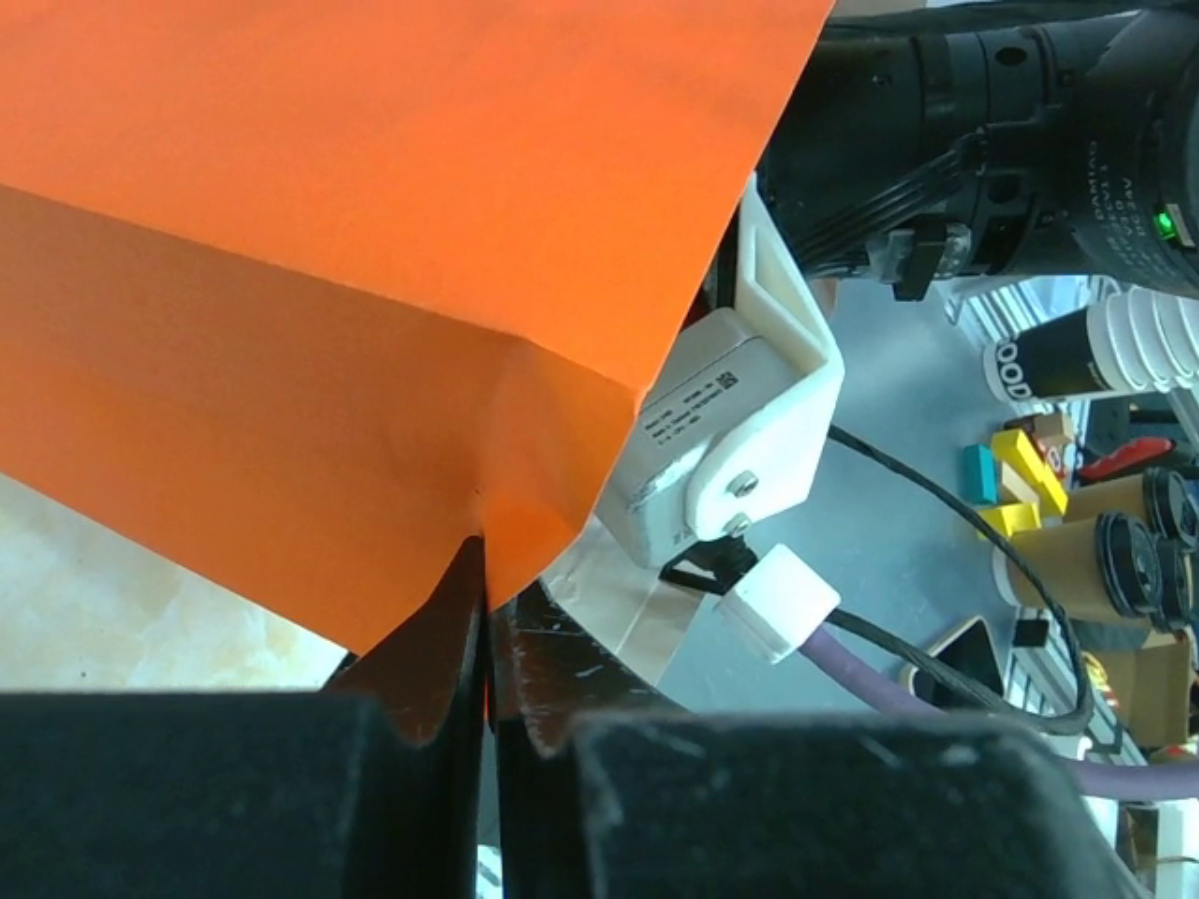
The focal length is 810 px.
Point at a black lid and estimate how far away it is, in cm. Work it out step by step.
Pixel: (1124, 544)
Endpoints: (1118, 513), (1139, 616)
Size in pixels = √((1139 - 1118)² + (616 - 513)²) = 105 px
Actual size ≈ 8.4 cm
Depth = focal length · actual size / size in pixels = 810 · 8.4 / 105 = 64.8 cm
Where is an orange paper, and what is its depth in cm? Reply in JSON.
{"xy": [253, 257], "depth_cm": 10.9}
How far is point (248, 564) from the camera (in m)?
0.178
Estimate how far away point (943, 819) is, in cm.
3.0
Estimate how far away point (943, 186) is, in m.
0.176
